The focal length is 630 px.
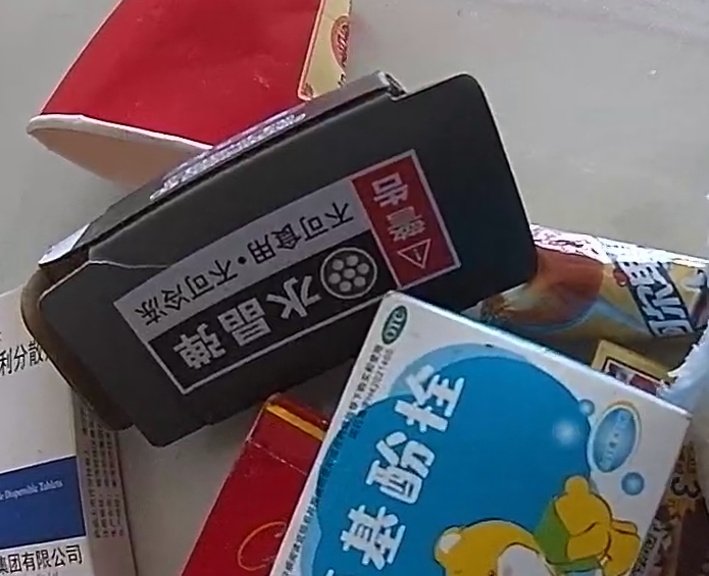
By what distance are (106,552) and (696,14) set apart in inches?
9.62

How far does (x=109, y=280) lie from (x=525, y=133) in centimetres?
11.7

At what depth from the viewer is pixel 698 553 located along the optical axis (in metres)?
0.126

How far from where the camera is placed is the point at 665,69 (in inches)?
6.85

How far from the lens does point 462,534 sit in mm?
108

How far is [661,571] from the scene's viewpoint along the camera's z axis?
12.7 cm

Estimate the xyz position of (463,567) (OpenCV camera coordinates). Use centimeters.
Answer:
(1.9, 5.1, 10.6)

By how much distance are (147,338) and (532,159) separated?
111mm

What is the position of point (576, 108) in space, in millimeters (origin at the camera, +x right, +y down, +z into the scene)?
(63, -56, 173)

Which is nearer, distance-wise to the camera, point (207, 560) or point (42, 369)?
point (207, 560)

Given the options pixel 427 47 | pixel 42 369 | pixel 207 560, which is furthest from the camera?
pixel 427 47

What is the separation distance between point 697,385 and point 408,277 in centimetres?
6.8

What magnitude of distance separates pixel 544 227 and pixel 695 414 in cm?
6.3

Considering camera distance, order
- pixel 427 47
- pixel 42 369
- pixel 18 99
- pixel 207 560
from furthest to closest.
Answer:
pixel 18 99
pixel 427 47
pixel 42 369
pixel 207 560

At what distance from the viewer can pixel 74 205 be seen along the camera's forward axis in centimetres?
19.4

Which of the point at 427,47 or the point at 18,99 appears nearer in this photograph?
the point at 427,47

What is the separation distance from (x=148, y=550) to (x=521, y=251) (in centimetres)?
12.3

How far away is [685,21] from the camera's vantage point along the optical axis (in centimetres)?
18.0

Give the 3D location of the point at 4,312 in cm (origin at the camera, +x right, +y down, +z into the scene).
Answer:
(-10.2, 0.2, 16.2)

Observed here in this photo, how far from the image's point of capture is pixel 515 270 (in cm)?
13.8

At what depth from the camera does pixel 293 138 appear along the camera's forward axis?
0.402 ft

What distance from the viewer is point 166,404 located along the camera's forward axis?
0.146m

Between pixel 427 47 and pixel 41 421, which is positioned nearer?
pixel 41 421
